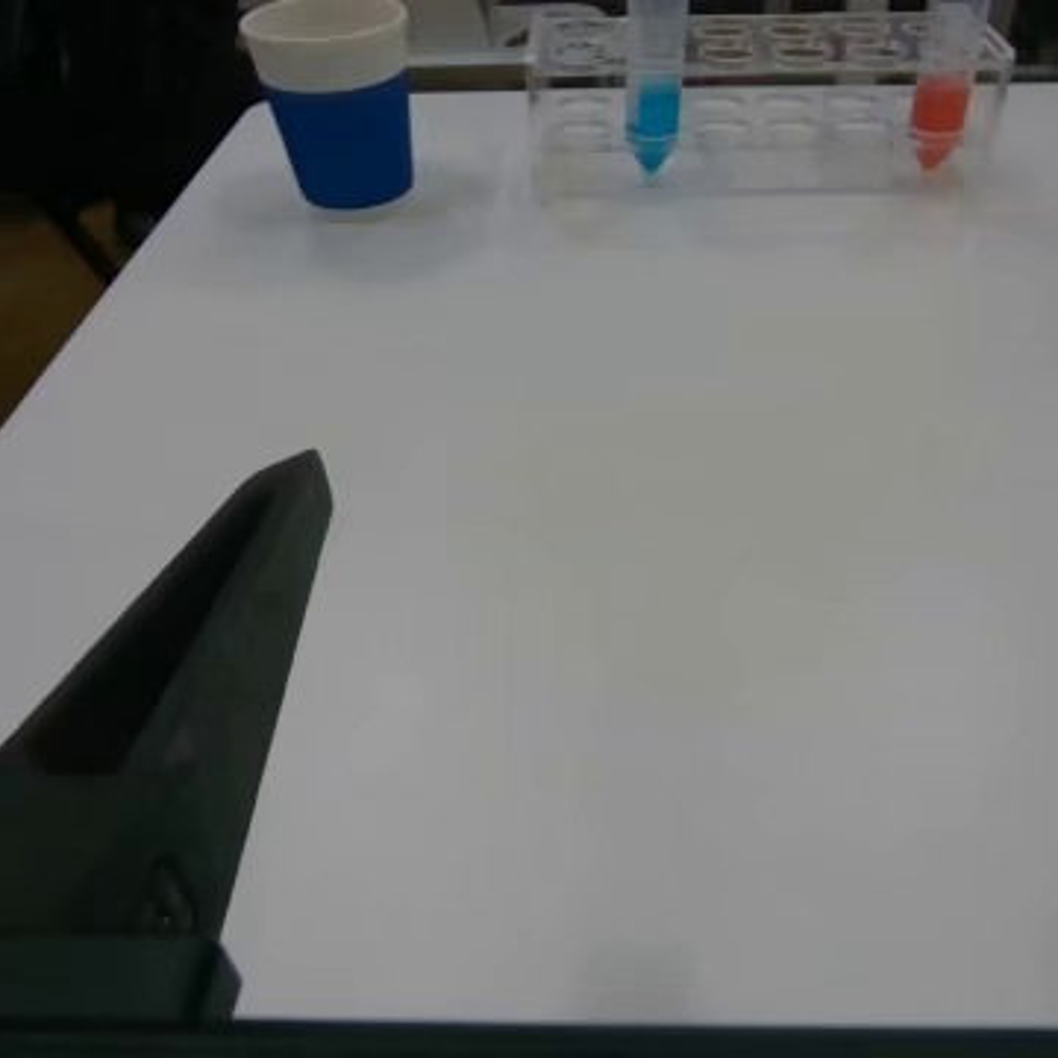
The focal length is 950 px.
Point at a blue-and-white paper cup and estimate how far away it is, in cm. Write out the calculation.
Location: (324, 42)
Opposite edges: (271, 107), (406, 102)
Span in pixels = √((406 - 271)² + (107 - 102)²) = 135 px
Actual span ≈ 6.4 cm
Distance = focal length × actual span / span in pixels = 950 × 6.4 / 135 = 45.0 cm
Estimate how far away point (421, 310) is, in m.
0.426
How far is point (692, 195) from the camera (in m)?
0.503
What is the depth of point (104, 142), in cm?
123.3
